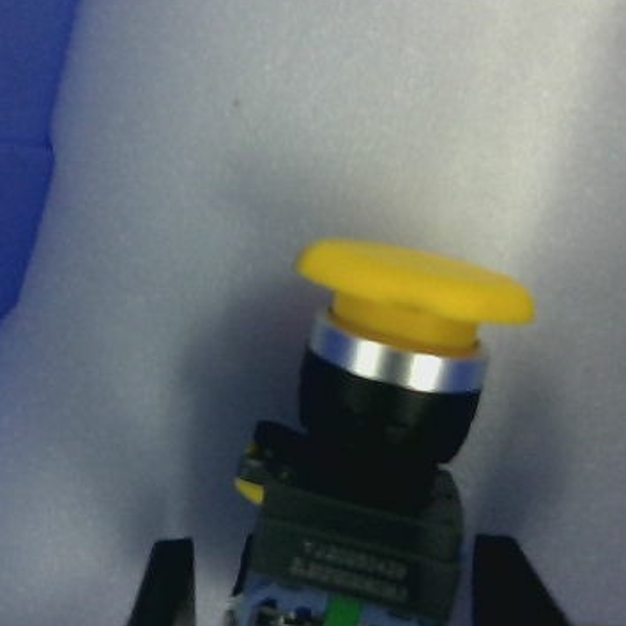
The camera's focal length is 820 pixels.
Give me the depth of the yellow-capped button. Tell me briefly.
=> Depth: 4.7 inches.
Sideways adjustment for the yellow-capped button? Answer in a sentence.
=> It comes to 0.3 inches to the right.
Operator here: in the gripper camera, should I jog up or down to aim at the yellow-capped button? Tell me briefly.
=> Should be up.
